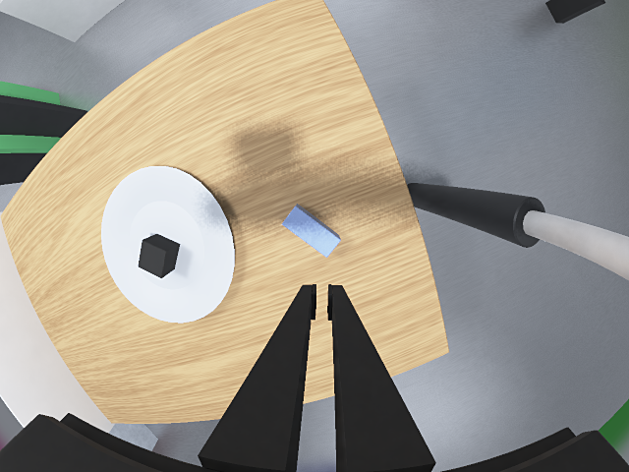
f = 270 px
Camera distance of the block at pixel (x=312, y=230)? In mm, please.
358
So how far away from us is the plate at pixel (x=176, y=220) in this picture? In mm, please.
386
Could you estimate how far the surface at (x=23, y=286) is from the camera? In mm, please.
423
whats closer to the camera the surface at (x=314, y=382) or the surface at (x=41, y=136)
surface at (x=314, y=382)
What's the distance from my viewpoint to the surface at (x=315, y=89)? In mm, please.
350
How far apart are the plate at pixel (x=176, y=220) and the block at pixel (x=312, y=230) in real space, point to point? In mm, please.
214
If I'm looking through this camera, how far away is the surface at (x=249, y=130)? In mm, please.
362
